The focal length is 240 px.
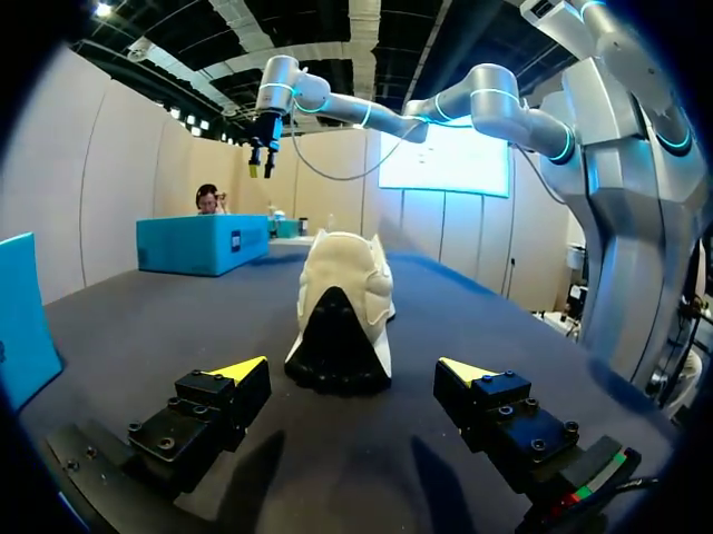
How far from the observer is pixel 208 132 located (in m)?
4.077

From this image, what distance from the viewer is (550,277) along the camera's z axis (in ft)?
6.601

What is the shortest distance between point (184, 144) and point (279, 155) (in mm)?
1147

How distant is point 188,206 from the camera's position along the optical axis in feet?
6.626

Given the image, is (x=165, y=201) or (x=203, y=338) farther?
(x=165, y=201)

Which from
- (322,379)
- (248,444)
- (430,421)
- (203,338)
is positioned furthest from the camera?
(203,338)

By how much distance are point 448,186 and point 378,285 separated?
66.54 inches

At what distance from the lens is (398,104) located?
4.119 metres

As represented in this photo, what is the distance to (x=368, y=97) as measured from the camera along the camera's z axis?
3872mm

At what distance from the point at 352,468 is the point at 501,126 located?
1.958 feet

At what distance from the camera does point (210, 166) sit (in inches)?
85.42

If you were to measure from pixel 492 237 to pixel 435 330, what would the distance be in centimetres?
230.0

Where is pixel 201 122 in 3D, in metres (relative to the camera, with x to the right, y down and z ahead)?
(-3.531, -3.454, 3.748)

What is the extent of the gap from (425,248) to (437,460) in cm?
229.3

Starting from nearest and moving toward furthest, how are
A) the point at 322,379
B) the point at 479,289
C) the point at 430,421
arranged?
the point at 430,421 → the point at 322,379 → the point at 479,289

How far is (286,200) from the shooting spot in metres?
2.530

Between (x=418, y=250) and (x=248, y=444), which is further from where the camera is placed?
(x=418, y=250)

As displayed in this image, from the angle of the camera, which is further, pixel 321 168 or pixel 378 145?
pixel 321 168

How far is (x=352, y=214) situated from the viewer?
93.87 inches

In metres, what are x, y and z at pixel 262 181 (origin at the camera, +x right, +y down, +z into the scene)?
(-1.111, -1.097, 2.550)

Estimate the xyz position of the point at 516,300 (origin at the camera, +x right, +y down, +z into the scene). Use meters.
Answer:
(1.799, 0.316, 2.159)

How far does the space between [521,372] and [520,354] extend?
0.044 metres

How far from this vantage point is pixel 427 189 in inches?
66.47
